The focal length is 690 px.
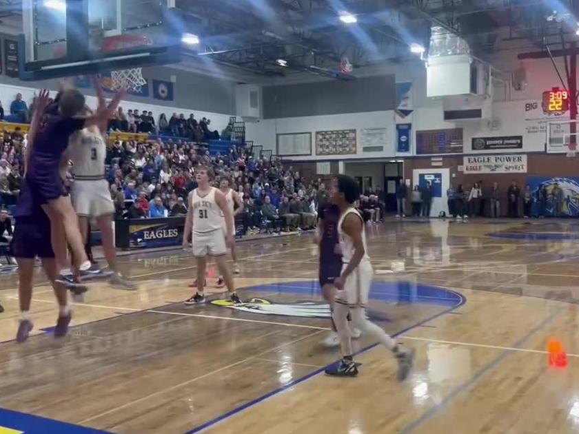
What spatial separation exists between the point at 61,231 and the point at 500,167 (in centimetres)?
2957

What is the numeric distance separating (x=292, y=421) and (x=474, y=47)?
2892 centimetres

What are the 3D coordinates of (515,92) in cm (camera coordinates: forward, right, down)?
(3159, 1047, -575)

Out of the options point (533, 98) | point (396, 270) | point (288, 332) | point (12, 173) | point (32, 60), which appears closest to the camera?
point (288, 332)

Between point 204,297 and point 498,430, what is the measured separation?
6.09 metres

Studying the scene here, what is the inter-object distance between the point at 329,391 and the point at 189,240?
16.8 ft

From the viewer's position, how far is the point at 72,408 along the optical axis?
5.23 metres

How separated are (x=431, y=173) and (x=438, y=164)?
0.56 metres

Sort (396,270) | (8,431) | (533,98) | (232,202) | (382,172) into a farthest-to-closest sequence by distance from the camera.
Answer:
(382,172)
(533,98)
(396,270)
(232,202)
(8,431)

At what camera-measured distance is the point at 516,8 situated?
26.0 meters

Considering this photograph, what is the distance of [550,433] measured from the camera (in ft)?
14.8

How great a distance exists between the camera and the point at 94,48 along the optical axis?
8.69 meters

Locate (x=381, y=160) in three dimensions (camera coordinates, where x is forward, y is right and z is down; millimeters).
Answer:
(35353, 4745, -2895)

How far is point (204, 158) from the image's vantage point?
92.8 ft

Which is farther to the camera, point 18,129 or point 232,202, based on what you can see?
point 18,129

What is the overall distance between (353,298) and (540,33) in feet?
83.7

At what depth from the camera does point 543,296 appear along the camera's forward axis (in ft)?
33.1

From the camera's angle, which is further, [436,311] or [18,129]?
[18,129]

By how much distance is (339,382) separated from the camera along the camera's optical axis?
5.81m

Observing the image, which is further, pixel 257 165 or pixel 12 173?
pixel 257 165

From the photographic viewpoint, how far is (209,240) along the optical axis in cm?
970

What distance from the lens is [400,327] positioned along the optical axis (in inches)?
315

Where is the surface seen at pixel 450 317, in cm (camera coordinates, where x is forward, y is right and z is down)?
(856, 201, 126)
